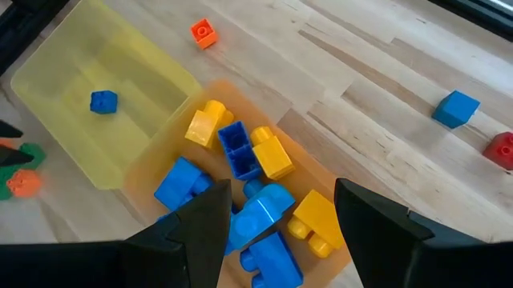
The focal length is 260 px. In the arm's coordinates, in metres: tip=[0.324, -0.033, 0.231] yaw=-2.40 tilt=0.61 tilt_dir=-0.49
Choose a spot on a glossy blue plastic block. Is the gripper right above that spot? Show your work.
Glossy blue plastic block: pixel (186, 182)
Going straight down, the gripper lands at: (310, 196)
Error right in the image ~ -0.158 m
Error up in the image ~ 0.017 m
Image right, in the arm's axes = (cos(yaw), sin(yaw)) = (cos(-2.40), sin(-2.40)) = (-0.737, -0.675)
Image up, in the arm's axes = (-sin(yaw), cos(yaw)) = (0.675, -0.737)
Move = error right * image right + error up * image up = -0.158 * (-0.737, -0.675) + 0.017 * (0.675, -0.737) = (0.128, 0.094) m
New position = tip + move = (0.324, -0.033) + (0.128, 0.094) = (0.452, 0.061) m
Distance to move = sqrt(0.128**2 + 0.094**2) = 0.159 m
Lined up (within 0.02 m)? 0.159 >= 0.02, so no
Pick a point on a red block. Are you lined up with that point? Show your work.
Red block: pixel (498, 152)
Going straight down, the gripper lands at: (310, 196)
Error right in the image ~ 0.213 m
Error up in the image ~ 0.050 m
Image right, in the arm's axes = (cos(yaw), sin(yaw)) = (cos(-2.40), sin(-2.40)) = (-0.737, -0.675)
Image up, in the arm's axes = (-sin(yaw), cos(yaw)) = (0.675, -0.737)
Move = error right * image right + error up * image up = 0.213 * (-0.737, -0.675) + 0.050 * (0.675, -0.737) = (-0.123, -0.181) m
New position = tip + move = (0.324, -0.033) + (-0.123, -0.181) = (0.201, -0.214) m
Distance to move = sqrt((-0.123)**2 + (-0.181)**2) = 0.219 m
Lined up (within 0.02 m)? 0.219 >= 0.02, so no
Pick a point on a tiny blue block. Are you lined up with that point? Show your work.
Tiny blue block: pixel (457, 108)
Going straight down, the gripper lands at: (310, 196)
Error right in the image ~ 0.170 m
Error up in the image ~ 0.100 m
Image right, in the arm's axes = (cos(yaw), sin(yaw)) = (cos(-2.40), sin(-2.40)) = (-0.737, -0.675)
Image up, in the arm's axes = (-sin(yaw), cos(yaw)) = (0.675, -0.737)
Move = error right * image right + error up * image up = 0.170 * (-0.737, -0.675) + 0.100 * (0.675, -0.737) = (-0.058, -0.188) m
New position = tip + move = (0.324, -0.033) + (-0.058, -0.188) = (0.266, -0.221) m
Distance to move = sqrt((-0.058)**2 + (-0.188)**2) = 0.197 m
Lined up (within 0.02 m)? 0.197 >= 0.02, so no
